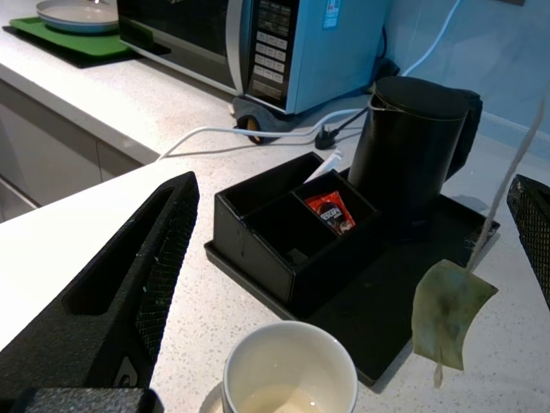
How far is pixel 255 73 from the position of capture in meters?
0.72

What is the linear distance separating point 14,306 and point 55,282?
0.04m

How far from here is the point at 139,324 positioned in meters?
0.09

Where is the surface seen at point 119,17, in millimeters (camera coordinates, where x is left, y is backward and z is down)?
(316, -879, -386)

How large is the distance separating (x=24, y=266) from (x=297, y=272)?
29.9cm

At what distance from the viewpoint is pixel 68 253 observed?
48.8 cm

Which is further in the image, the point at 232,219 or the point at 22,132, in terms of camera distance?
the point at 22,132

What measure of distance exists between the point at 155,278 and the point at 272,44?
64.3cm

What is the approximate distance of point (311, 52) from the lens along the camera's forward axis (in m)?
0.68

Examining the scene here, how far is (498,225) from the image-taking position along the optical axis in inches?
22.65

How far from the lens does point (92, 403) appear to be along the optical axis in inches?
2.51

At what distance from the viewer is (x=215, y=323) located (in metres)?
0.43

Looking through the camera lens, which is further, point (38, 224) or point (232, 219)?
point (38, 224)

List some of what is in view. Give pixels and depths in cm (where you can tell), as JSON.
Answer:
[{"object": "black tray", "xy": [384, 294], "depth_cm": 45.2}, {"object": "little pale water", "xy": [280, 410]}, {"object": "tea bag", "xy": [448, 312]}, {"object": "cup", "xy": [288, 370], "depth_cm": 30.7}, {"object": "microwave", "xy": [268, 28], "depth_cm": 66.7}]

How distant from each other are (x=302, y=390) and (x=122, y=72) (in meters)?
0.77

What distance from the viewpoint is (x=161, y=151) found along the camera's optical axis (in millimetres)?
657

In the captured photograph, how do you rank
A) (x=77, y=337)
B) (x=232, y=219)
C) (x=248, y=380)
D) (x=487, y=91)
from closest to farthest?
(x=77, y=337) < (x=248, y=380) < (x=232, y=219) < (x=487, y=91)

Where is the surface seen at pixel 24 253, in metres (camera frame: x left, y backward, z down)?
(0.272, -0.480, 0.051)
